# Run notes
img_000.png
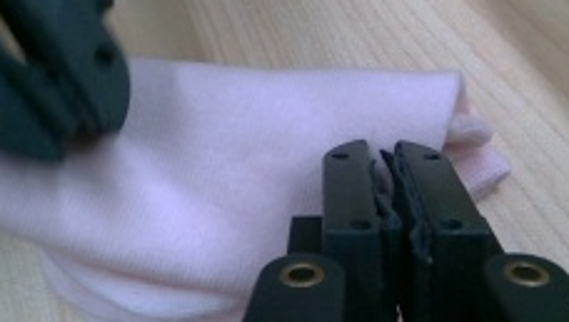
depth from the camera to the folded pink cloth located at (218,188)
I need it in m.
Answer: 0.091 m
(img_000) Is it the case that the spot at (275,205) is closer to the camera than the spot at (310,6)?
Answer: Yes
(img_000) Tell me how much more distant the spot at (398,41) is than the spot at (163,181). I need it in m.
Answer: 0.057 m
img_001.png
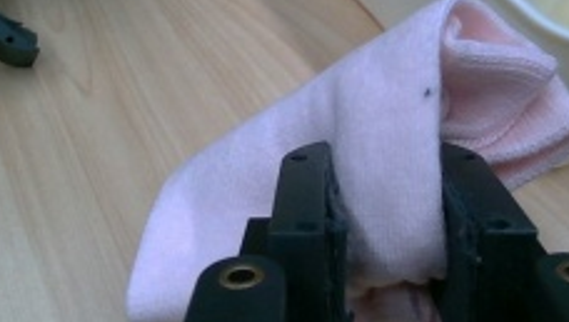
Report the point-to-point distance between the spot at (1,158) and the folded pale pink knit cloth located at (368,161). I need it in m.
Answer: 0.198 m
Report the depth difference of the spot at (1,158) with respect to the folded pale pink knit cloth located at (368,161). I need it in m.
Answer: 0.148 m
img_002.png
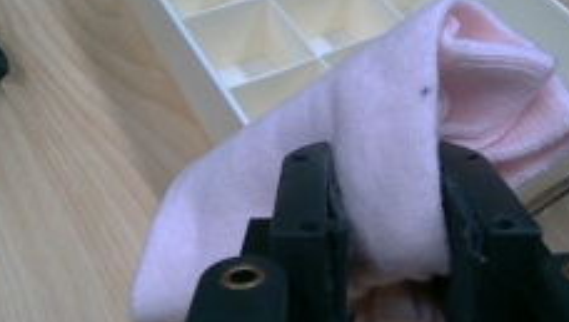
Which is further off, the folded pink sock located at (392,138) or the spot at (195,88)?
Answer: The spot at (195,88)
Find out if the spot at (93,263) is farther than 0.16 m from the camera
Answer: Yes
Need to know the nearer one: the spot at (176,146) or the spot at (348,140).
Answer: The spot at (348,140)
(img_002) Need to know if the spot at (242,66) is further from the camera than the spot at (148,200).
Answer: Yes
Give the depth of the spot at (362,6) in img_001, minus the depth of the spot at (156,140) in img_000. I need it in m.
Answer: 0.176 m
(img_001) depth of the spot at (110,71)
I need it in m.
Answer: 0.260 m
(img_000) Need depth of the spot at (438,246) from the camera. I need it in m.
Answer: 0.062 m
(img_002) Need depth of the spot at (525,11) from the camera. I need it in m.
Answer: 0.307 m
